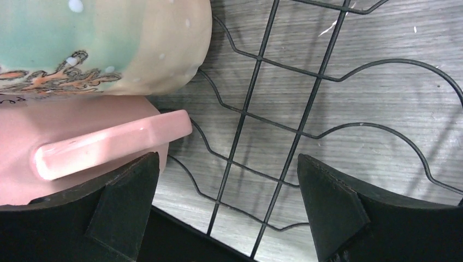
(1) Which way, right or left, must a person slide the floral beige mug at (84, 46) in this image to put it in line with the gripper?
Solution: right
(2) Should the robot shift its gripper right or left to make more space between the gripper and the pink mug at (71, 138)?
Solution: right
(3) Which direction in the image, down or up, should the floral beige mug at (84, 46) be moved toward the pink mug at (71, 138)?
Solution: down
